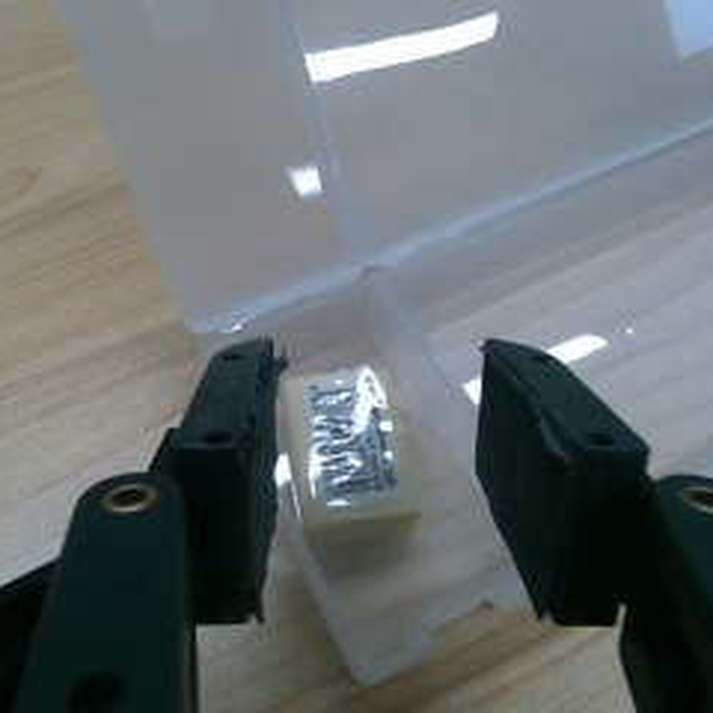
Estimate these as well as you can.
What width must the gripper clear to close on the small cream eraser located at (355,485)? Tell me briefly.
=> 2.3 cm
